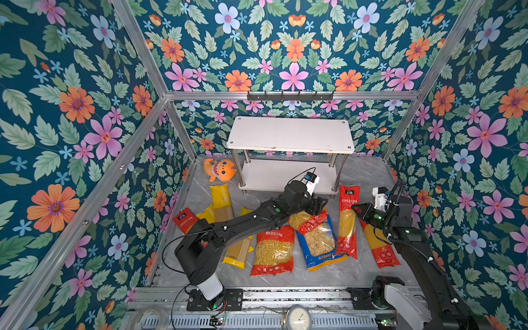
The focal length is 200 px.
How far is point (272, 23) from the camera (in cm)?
73.5
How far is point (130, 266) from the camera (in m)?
0.78
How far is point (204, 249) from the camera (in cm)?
44.6
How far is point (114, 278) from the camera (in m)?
0.70
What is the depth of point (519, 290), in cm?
58.0
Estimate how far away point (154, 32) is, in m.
0.77
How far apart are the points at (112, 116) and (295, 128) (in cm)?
66.0
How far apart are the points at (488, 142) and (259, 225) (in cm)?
78.2
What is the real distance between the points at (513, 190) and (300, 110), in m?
0.82
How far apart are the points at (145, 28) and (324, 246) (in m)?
1.10
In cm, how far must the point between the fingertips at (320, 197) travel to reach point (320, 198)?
9.1
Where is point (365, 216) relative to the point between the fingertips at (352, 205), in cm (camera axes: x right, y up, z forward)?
0.8, -2.2, -10.6
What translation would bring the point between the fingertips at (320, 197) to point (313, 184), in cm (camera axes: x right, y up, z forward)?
-4.4, 5.8, -8.6
